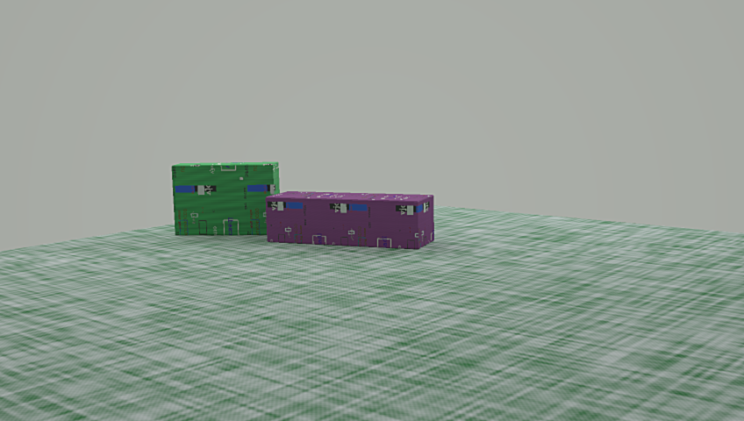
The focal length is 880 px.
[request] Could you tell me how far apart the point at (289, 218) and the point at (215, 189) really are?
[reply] 9 centimetres
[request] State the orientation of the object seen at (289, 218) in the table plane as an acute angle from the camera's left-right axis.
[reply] 21°
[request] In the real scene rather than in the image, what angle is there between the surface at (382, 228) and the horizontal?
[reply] 90°
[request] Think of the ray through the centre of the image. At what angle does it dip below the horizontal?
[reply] 8°
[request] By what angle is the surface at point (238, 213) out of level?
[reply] 90°
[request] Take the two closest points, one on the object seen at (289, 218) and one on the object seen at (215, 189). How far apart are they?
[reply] 1 centimetre
